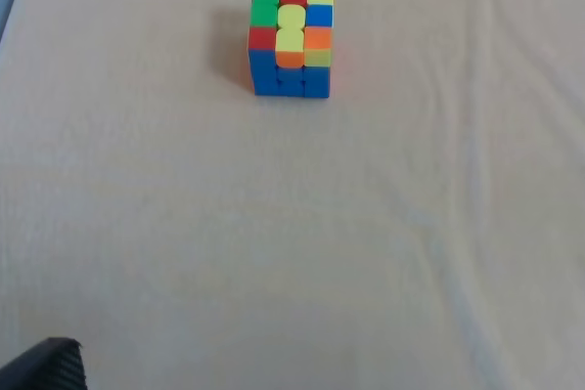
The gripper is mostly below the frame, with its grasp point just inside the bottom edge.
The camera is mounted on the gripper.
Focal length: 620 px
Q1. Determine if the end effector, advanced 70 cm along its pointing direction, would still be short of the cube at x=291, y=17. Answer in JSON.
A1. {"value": false}

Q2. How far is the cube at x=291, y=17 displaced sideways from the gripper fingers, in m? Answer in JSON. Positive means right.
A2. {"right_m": -0.020}

